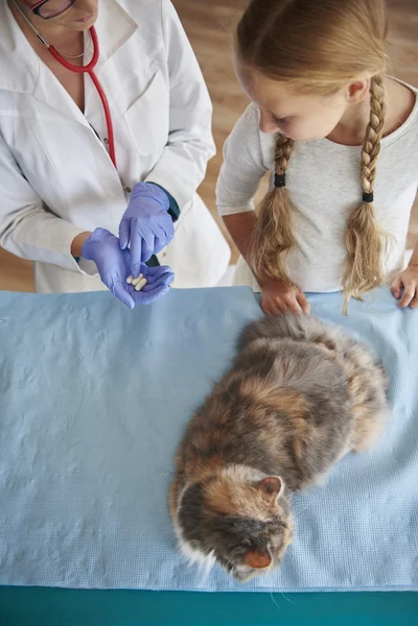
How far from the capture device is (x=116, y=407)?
108 cm

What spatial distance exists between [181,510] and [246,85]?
77cm

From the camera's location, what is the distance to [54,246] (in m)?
1.24

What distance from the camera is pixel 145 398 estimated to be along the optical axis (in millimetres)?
1088

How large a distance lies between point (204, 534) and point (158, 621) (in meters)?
0.16

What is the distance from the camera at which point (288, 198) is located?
1.13 m

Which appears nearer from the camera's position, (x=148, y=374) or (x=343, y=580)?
(x=343, y=580)

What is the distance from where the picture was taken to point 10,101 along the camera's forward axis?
1.15m

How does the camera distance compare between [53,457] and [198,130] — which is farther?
[198,130]

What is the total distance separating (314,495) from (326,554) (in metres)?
0.10

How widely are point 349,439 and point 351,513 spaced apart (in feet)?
0.45

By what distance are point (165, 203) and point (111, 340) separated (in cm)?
37

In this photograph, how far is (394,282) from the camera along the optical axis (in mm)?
1225

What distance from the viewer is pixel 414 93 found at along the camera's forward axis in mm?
1011

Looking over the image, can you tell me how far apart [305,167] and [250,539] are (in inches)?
28.7

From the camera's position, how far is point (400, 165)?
3.41ft

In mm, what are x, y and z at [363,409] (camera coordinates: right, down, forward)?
(309, 194, 1039)

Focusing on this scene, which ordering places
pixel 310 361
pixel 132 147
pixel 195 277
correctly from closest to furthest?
pixel 310 361
pixel 132 147
pixel 195 277

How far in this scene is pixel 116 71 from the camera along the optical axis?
1218mm

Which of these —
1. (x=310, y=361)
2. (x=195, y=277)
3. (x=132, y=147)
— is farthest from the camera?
(x=195, y=277)

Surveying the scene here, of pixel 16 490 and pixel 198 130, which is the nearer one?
pixel 16 490

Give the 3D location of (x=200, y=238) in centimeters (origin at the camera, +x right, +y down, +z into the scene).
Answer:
(-3, -22, 154)

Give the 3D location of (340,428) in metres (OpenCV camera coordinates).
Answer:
(0.25, 0.22, 1.01)
